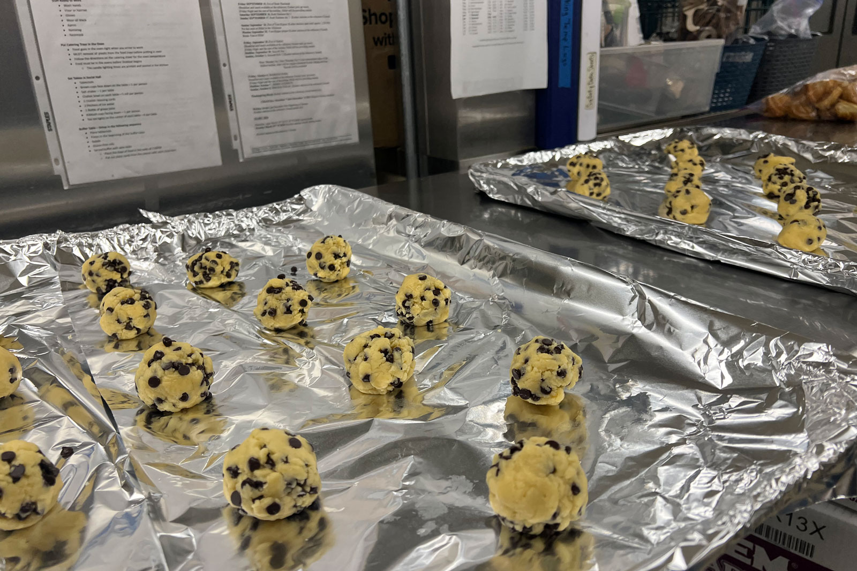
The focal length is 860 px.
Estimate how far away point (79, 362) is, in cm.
55.4
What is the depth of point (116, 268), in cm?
63.0
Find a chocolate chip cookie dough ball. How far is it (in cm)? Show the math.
Position in the image: (538, 485)
Endpoints: (488, 472), (588, 499)
Apparent span = √((588 − 488)² + (499 − 472)²) = 104 px
True span ≈ 5.2 cm
Distance = focal length × true span / apparent span = 860 × 5.2 / 104 = 43.0 cm
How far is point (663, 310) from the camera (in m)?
0.547
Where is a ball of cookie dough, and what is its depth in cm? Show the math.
Position in the image: (271, 474)
Endpoints: (223, 479), (317, 470)
Apparent span = √((317 − 223)² + (479 − 470)²) = 94 px
True span ≈ 4.9 cm
Distance = focal length × true span / apparent span = 860 × 4.9 / 94 = 44.8 cm
